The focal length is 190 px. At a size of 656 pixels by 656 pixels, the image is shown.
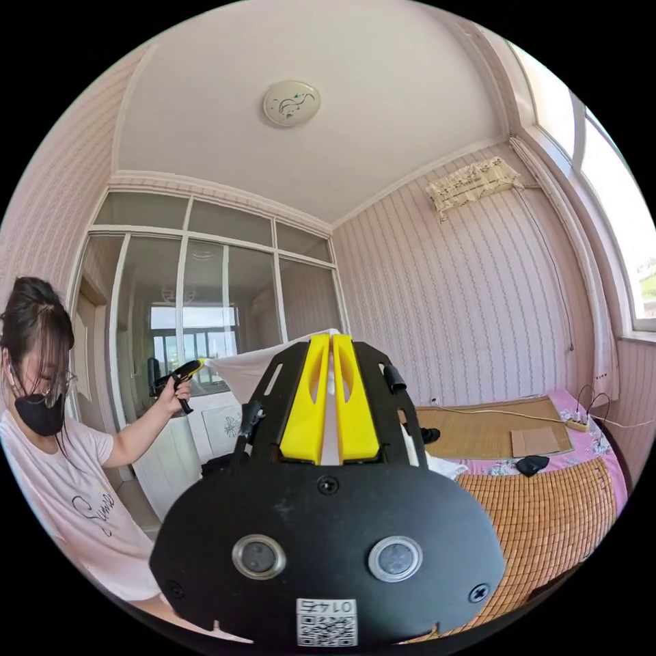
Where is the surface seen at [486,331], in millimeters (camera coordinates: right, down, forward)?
(1349, -32, 1288)

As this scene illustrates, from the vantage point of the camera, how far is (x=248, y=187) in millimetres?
1498

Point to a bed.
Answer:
(548,507)

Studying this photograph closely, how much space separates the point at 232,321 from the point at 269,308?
39.6cm

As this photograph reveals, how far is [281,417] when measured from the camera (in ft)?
0.223

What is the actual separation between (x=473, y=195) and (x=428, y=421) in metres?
2.036

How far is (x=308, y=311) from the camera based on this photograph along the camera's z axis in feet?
7.109

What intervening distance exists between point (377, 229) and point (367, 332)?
1240mm

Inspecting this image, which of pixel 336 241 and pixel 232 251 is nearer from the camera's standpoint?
pixel 232 251

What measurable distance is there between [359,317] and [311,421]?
228.9cm

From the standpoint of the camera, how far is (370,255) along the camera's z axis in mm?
2126

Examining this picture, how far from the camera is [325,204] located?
2.028 meters

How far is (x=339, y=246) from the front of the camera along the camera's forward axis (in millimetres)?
2449

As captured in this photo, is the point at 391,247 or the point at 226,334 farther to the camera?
the point at 391,247

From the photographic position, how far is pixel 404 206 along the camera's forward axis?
173.2 centimetres

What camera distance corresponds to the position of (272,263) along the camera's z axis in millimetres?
1847

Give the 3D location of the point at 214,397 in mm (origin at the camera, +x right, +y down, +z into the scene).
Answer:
(-783, 432, 1174)

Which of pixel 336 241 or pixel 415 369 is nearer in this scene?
pixel 415 369
